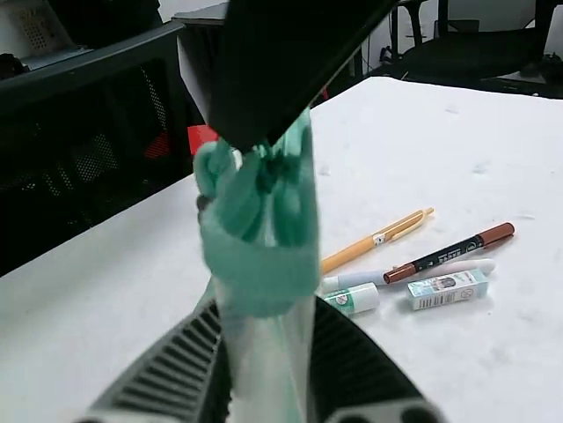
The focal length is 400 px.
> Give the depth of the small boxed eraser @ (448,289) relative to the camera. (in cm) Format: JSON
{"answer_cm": 29.5}
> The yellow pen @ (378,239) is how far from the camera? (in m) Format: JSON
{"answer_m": 0.358}
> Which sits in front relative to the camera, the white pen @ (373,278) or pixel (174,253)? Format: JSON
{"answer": "white pen @ (373,278)"}
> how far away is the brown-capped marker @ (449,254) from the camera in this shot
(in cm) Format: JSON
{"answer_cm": 32.0}
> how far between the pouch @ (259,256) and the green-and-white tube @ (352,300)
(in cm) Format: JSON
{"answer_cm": 22.4}
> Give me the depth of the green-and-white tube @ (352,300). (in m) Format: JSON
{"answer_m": 0.306}
